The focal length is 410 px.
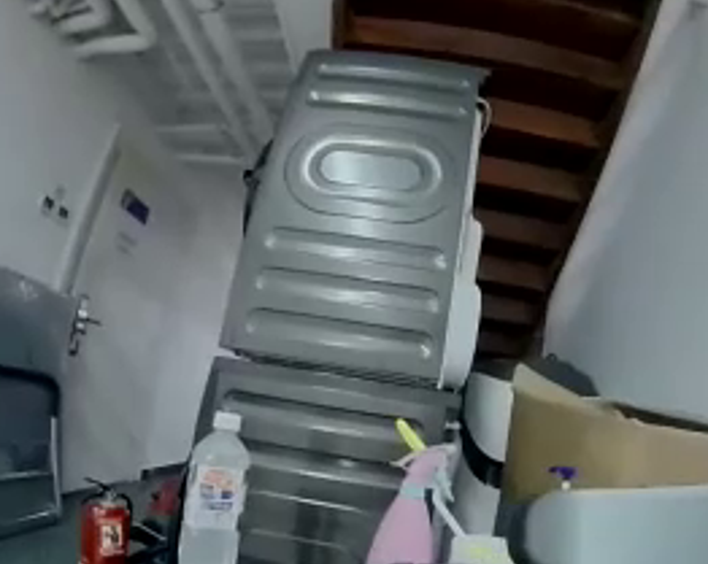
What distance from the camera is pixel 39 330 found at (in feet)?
5.58

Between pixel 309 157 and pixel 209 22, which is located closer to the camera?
pixel 309 157

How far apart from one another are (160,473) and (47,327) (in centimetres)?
167.0

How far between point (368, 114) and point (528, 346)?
205.3cm

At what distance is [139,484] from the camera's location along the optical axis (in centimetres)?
243.7

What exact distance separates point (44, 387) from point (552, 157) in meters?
2.62

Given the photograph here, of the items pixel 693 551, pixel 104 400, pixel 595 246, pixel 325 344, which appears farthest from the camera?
pixel 104 400

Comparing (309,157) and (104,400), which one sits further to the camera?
(104,400)

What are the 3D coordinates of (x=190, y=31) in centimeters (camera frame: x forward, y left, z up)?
(181.6, 77.6, 119.4)

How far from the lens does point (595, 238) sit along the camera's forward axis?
197.4cm

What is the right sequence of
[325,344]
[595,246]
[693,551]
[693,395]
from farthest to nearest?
[595,246]
[693,395]
[325,344]
[693,551]

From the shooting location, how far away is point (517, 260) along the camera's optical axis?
225.3 centimetres

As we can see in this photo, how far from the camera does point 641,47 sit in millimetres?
1381

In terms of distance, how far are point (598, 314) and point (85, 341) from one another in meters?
2.79

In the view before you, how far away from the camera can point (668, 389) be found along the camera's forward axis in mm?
1083

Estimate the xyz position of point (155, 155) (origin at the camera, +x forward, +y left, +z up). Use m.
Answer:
(2.700, 1.332, 0.880)

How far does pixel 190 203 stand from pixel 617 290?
2.95m

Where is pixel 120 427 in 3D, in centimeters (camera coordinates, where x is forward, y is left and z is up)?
(244.8, 157.7, -89.8)

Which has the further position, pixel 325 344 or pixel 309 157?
pixel 309 157

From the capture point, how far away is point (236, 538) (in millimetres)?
409

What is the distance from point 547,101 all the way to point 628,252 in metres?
0.78

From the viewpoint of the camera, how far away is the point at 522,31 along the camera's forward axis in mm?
1577

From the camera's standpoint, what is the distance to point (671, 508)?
0.07 meters
